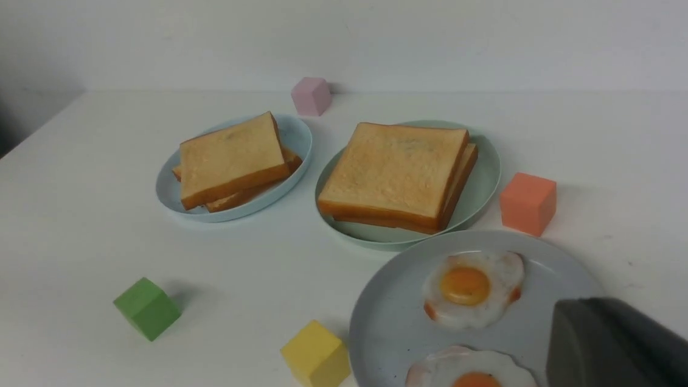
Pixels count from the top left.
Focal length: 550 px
Which is at less depth: the surface at (x=619, y=122) or the surface at (x=87, y=125)? Return JSON.
Answer:
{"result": "surface at (x=619, y=122)"}
Which is at less depth: the surface at (x=319, y=13) or the surface at (x=681, y=136)? Return JSON.
Answer:
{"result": "surface at (x=681, y=136)"}
Which is at less depth: the surface at (x=21, y=177) or the surface at (x=513, y=215)? Return JSON.
Answer:
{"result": "surface at (x=513, y=215)"}
Not the pixel distance, the real one: how far is the surface at (x=21, y=177) from the surface at (x=681, y=136)? Give it in centimetres. Return JSON.
Answer:
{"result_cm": 82.4}
